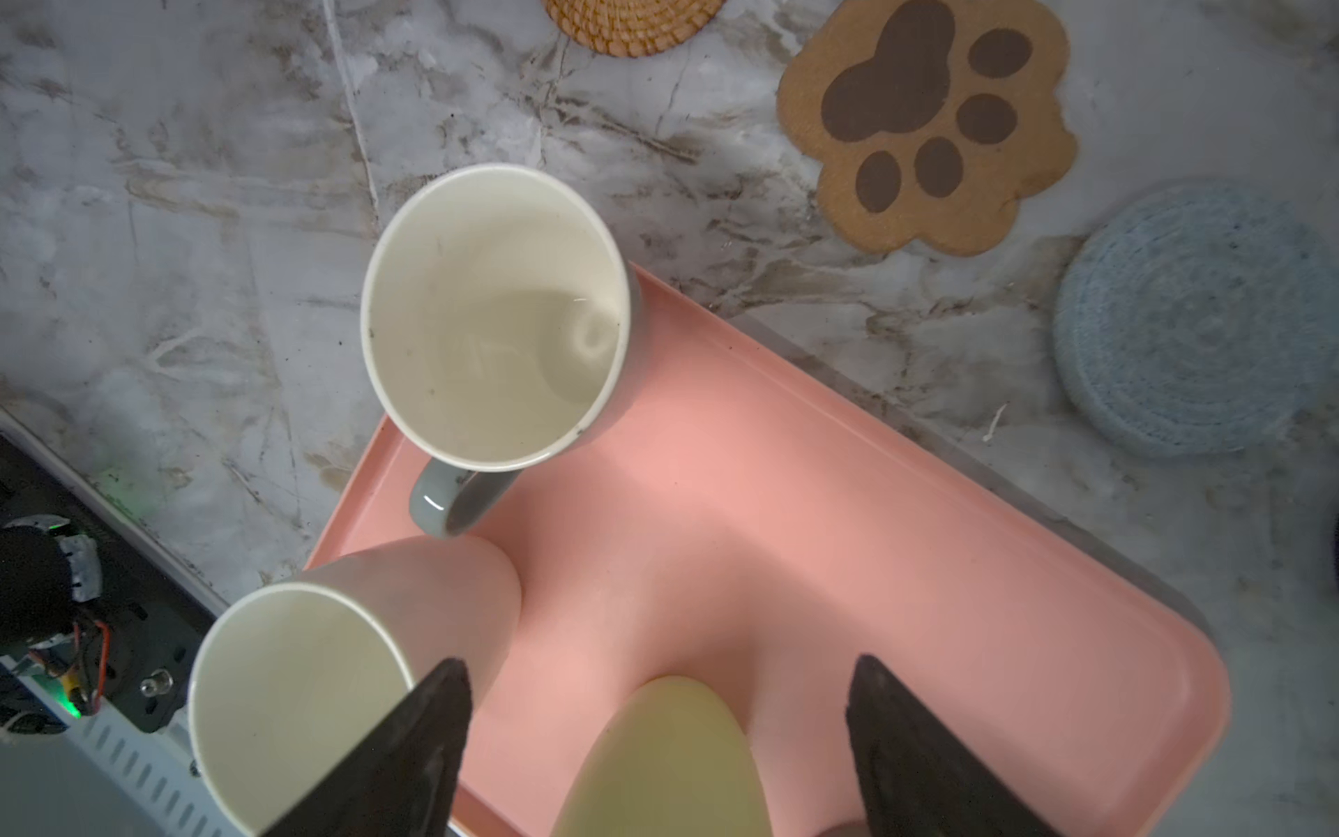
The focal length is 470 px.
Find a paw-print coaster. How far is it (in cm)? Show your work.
Location: (918, 88)
Edge pixels: (782, 127), (1064, 127)
Size in the image = 1064 - 782 = 282 px
True size ~ 11.8 cm
Distance = focal length * true size / size in the image = 470 * 11.8 / 282 = 19.7 cm
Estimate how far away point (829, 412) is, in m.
0.22
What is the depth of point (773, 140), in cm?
22.3
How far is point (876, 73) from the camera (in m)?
0.21
